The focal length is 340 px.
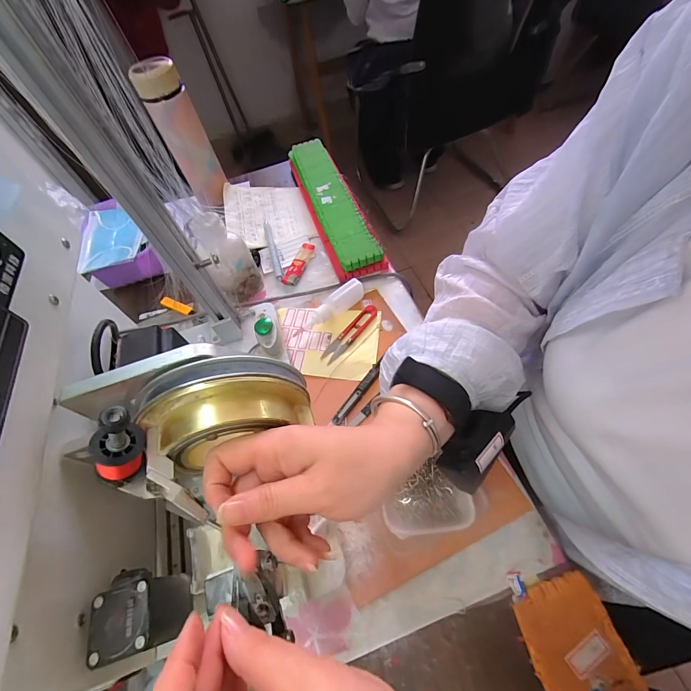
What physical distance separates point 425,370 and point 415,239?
4.209ft

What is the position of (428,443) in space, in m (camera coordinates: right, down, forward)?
(0.058, 0.069, 0.236)

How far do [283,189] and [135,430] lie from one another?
542mm

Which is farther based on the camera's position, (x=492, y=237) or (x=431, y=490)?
(x=431, y=490)

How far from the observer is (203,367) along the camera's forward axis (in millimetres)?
214

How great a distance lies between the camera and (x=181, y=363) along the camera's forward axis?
0.212 meters

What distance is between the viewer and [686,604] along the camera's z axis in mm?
181

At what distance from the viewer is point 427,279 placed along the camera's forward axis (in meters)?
1.442

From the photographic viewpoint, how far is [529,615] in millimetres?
276

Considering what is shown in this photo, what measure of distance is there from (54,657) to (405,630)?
0.252 meters

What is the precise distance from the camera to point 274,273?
1.750 ft

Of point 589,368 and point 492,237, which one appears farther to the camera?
point 492,237

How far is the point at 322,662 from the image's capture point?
14.7 cm

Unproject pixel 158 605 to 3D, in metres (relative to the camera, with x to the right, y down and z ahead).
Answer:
(-0.133, 0.185, 0.239)

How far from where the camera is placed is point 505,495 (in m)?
0.325

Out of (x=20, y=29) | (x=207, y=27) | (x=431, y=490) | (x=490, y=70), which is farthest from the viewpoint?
(x=207, y=27)

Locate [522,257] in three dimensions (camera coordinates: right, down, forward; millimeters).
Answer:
(142, -71, 269)

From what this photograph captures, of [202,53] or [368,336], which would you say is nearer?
[368,336]

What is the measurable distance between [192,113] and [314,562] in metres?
0.590

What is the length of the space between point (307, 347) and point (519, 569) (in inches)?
12.71

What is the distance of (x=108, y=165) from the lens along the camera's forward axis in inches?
10.01

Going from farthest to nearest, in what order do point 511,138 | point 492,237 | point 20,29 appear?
point 511,138
point 492,237
point 20,29

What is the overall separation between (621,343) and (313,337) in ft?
1.080
